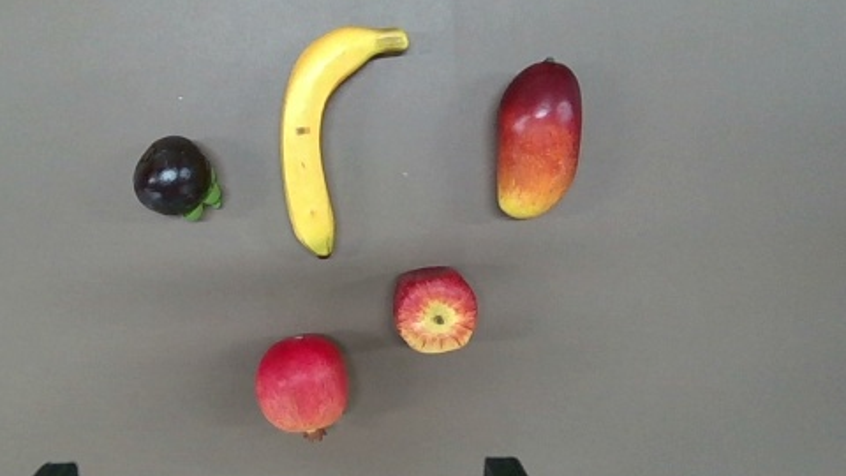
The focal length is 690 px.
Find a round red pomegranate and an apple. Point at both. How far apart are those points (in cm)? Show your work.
Round red pomegranate: pixel (302, 376), depth ≈ 54.0 cm
Apple: pixel (436, 302), depth ≈ 52.7 cm
Gap in the image plane ≈ 12.0 cm
Depth gap = 54.0 − 52.7 = 1.3 cm
Distance = √(gap in the image plane² + depth gap²) = √(12.0² + 1.3²) = 12.1 cm
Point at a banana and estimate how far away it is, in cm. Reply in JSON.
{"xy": [337, 55], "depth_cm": 52.0}
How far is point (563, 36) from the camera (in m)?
0.546
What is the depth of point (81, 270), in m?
0.590
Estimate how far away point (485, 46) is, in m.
0.549
